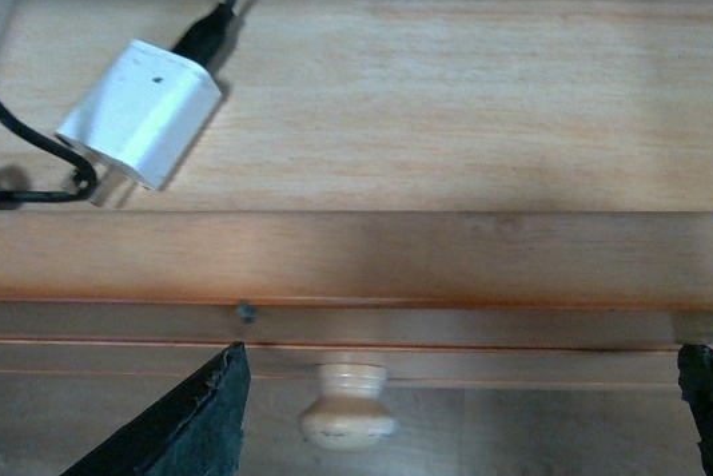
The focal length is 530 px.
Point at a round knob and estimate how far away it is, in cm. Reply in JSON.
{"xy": [349, 401], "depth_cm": 11.3}
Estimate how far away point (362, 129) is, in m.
0.200
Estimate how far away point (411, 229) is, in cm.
8.3
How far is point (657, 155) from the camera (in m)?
0.192
